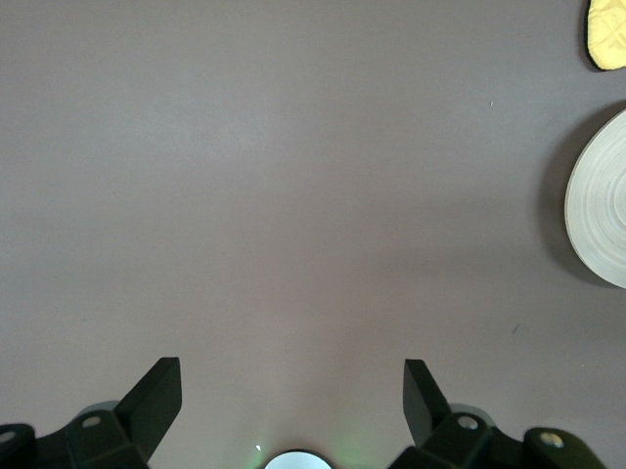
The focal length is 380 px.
depth check: the surface at (309, 333) vs the surface at (262, 21), which is farther
A) the surface at (262, 21)
B) the surface at (309, 333)

B)

What's the z-distance of the surface at (61, 358) from the camera?
A) 38.3 centimetres
B) 69.6 centimetres
C) 21.1 centimetres
D) 126.6 centimetres

B)

I need to know if the surface at (245, 72) is closer than 100 centimetres to the camera.
A) Yes
B) No

A)

Does the gap between the lens and the surface at (327, 328) exceed 40 centimetres?
A) Yes
B) No

A)

Range to the surface at (469, 176)?
A) 59.8 centimetres
B) 35.5 centimetres

A)

What's the camera depth reading for the surface at (575, 327)?
A) 35.1 centimetres
B) 19.2 centimetres
C) 64.2 centimetres

C)

In three-dimensional space, how far apart are the surface at (245, 72) and the surface at (469, 176)?
A) 22.5 centimetres
B) 38.6 centimetres

B)

